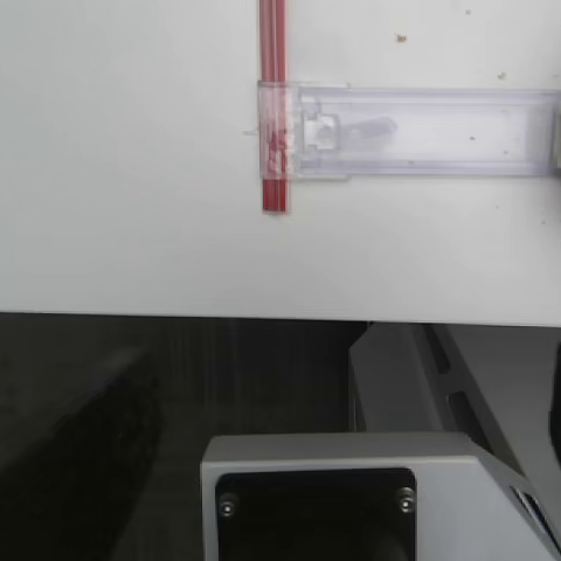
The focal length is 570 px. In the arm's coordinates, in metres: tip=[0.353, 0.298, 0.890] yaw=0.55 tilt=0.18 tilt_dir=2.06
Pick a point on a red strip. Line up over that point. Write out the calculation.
Red strip: at (275, 187)
Spot straight below the gripper: (349, 261)
Error right in the image ≈ -0.032 m
Error up in the image ≈ 0.032 m
Image right, in the arm's axes = (cos(yaw), sin(yaw)) = (cos(0.55), sin(0.55)) = (0.853, 0.523)
Image up, in the arm's axes = (-sin(yaw), cos(yaw)) = (-0.523, 0.853)
Move = error right * image right + error up * image up = -0.032 * (0.853, 0.523) + 0.032 * (-0.523, 0.853) = (-0.044, 0.011) m
Target = tip + move = (0.353, 0.298) + (-0.044, 0.011) = (0.309, 0.309) m
Length of the move = sqrt((-0.044)^2 + 0.011^2) = 0.045 m
Already lined up (within 0.02 m)? 0.045 >= 0.02, so no
